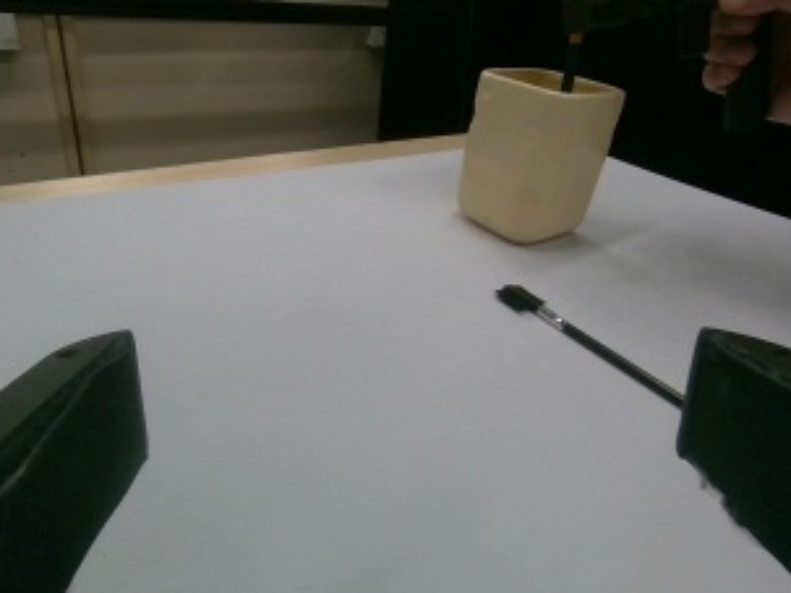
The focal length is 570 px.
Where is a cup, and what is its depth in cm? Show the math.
Pixel: (539, 158)
Edge pixels: (468, 141), (597, 171)
Span in the image = sqrt((597 - 468)^2 + (171 - 141)^2) = 132 px
Real span ≈ 9.6 cm
Distance = focal length * real span / span in the image = 570 * 9.6 / 132 = 41.5 cm
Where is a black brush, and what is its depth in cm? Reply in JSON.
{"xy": [583, 340], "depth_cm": 31.8}
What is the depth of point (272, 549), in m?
0.192
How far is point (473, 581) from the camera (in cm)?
19.0
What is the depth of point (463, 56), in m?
1.352
